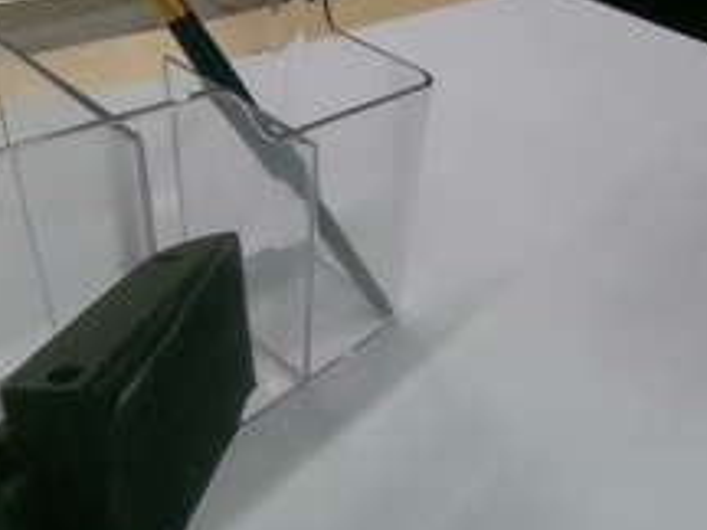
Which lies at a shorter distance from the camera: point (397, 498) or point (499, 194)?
Point (397, 498), I think.
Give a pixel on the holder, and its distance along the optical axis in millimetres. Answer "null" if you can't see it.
(93, 161), 125 mm
